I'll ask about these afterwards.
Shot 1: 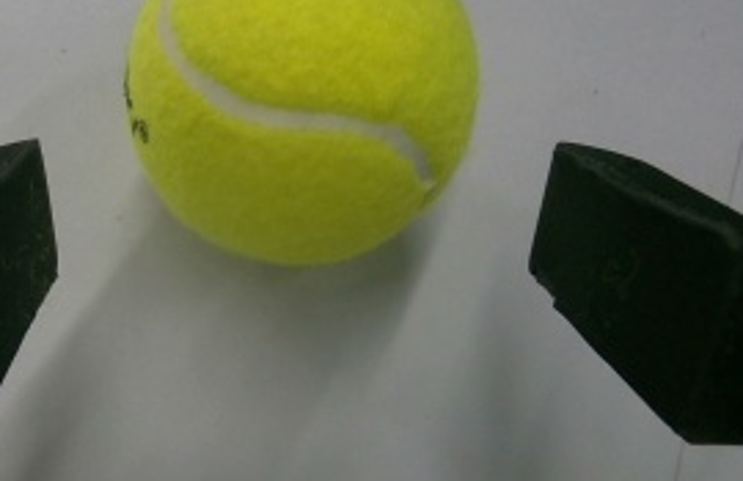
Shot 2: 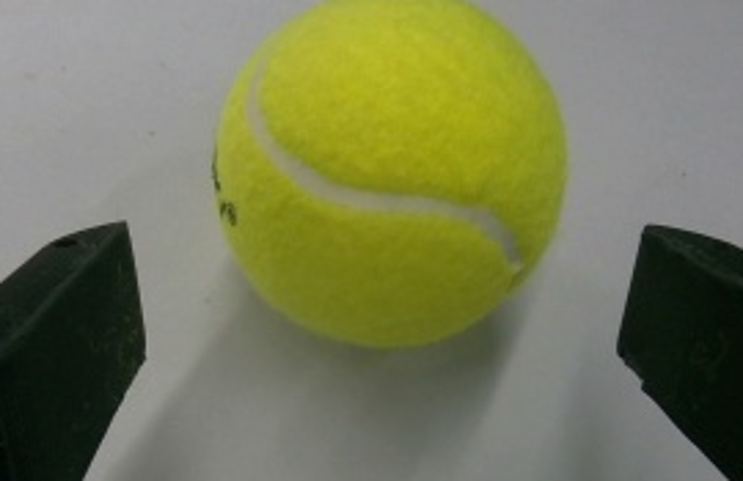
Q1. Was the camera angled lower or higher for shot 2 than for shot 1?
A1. higher

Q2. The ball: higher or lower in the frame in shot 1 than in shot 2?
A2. higher

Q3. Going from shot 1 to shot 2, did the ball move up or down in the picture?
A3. down

